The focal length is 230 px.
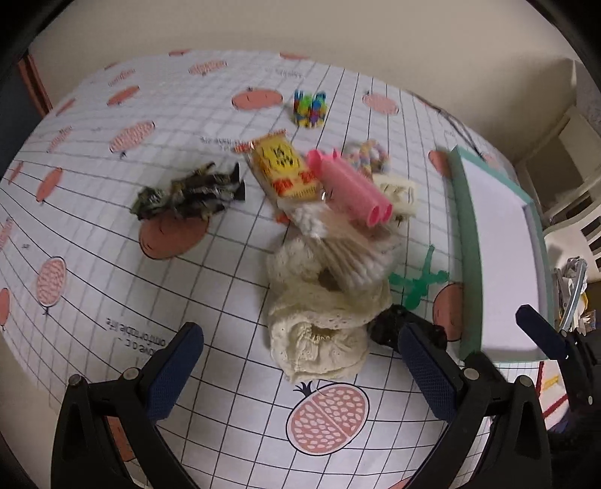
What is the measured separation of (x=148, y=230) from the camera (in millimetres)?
180

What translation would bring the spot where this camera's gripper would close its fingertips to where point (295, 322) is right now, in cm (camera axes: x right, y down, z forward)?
(-0.2, 0.7, 1.8)

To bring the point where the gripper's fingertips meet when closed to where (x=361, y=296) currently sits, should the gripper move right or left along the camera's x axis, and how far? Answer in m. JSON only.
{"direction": "right", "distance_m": 0.040}

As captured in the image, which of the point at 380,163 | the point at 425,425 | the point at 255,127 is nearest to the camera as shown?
the point at 425,425

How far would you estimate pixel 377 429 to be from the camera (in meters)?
0.148

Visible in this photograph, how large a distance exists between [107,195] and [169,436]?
9.83 inches

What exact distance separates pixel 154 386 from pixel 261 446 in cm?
12.8

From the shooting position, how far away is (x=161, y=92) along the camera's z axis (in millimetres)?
258

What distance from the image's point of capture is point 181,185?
16.8 centimetres

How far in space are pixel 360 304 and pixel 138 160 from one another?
0.917ft

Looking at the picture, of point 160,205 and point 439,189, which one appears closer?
point 160,205

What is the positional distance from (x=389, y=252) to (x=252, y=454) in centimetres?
18.5

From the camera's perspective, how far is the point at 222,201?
18.5 centimetres

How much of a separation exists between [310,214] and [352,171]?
59 millimetres

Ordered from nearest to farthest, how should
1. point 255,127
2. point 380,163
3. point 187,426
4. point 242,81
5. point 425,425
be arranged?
point 187,426 < point 425,425 < point 380,163 < point 255,127 < point 242,81

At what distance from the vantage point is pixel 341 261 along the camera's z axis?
146 mm

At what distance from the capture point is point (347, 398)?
156mm

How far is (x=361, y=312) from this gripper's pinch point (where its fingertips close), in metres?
0.042

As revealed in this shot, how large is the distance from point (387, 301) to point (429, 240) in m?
0.108

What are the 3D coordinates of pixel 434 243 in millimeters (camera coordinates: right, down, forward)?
(146, -16, 219)

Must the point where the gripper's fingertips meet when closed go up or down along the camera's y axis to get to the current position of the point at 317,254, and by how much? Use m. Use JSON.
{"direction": "up", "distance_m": 0.038}

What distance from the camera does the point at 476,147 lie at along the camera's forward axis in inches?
12.52

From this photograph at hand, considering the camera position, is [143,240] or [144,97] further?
[144,97]

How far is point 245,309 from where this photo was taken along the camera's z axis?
171 mm

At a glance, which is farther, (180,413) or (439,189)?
(439,189)

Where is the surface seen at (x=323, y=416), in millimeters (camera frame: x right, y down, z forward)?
(19, 122, 148)

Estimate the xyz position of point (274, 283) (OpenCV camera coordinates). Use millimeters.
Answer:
(-18, 18, 167)
